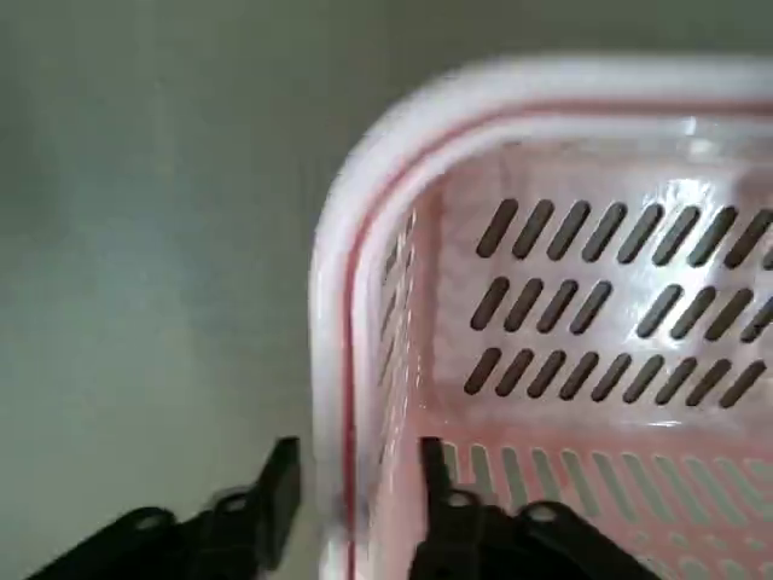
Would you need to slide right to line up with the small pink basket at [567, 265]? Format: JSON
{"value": true}

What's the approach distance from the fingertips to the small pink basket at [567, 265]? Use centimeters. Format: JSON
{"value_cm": 9.6}

